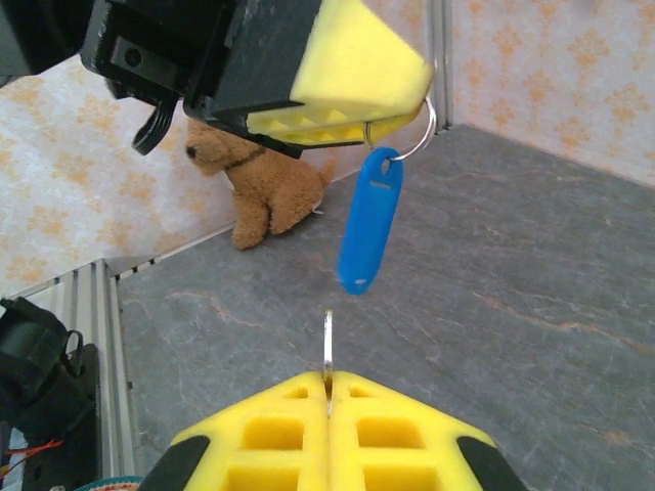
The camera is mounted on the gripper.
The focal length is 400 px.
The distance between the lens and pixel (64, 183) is 60.7 centimetres.
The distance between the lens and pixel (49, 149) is 57.6 centimetres.
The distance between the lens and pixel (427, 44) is 78.1 centimetres.
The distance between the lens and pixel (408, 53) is 11.6 centimetres.
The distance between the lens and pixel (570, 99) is 61.0 centimetres.
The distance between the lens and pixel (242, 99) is 12.8 centimetres.
